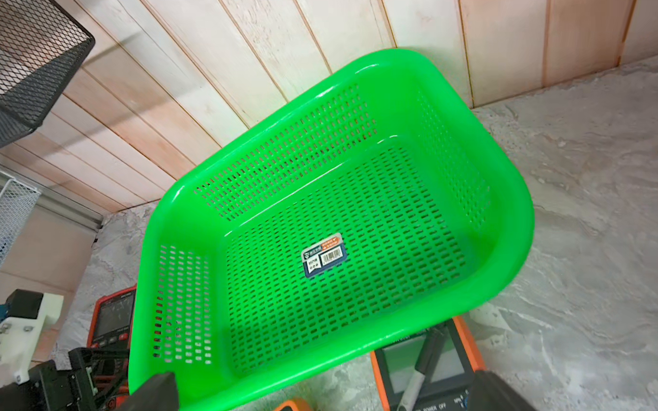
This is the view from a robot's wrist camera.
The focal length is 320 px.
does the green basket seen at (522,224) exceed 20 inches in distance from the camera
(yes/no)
No
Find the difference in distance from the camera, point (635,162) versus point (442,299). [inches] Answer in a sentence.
The distance from the camera to point (635,162) exceeds that to point (442,299) by 2.8 inches.
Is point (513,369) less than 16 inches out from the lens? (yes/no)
Yes
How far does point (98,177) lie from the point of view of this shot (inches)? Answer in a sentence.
In this image, the depth of point (98,177) is roughly 23.3 inches.
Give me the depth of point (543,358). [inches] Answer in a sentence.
Seen from the camera, point (543,358) lies at a depth of 10.0 inches.
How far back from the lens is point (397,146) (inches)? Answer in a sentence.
In camera coordinates, point (397,146) has a depth of 15.8 inches.
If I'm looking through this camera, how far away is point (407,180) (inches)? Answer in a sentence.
In this image, the depth of point (407,180) is roughly 14.8 inches.
